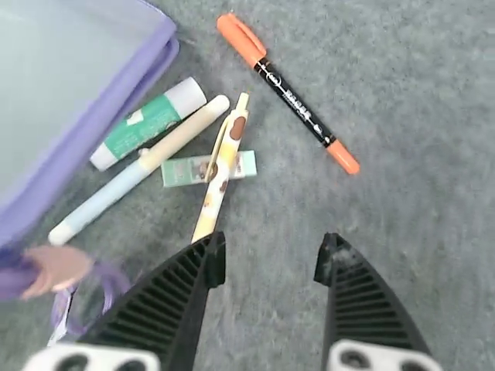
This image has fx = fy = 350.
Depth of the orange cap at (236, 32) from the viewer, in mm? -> 235mm.
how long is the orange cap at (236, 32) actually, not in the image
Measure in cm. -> 3.9cm.
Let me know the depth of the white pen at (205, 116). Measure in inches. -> 9.0in.
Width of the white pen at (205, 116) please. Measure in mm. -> 12mm.
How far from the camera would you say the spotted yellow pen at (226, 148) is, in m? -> 0.209m.
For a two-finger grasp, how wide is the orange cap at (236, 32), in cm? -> 1.6cm.
